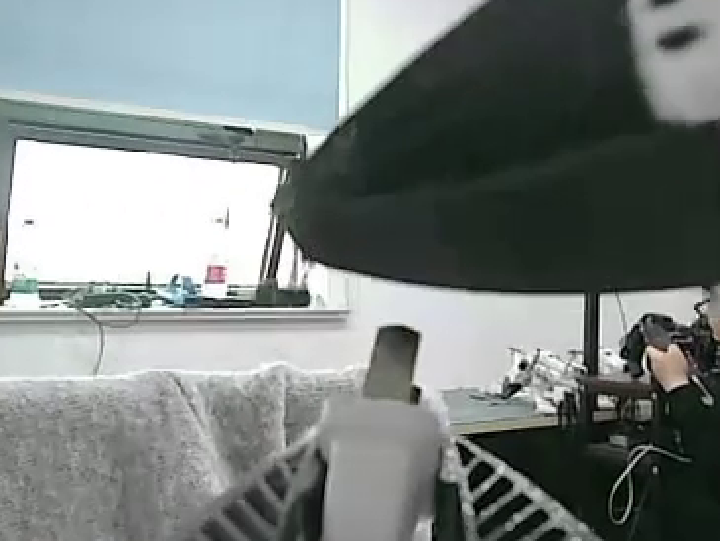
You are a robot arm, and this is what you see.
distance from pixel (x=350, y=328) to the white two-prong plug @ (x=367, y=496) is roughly 246.1 cm
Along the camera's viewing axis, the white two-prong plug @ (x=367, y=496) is 11.7 cm out.
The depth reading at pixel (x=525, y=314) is 289.0 cm.
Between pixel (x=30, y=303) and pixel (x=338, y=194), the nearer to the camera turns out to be pixel (x=338, y=194).
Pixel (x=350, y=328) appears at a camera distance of 257.4 cm.
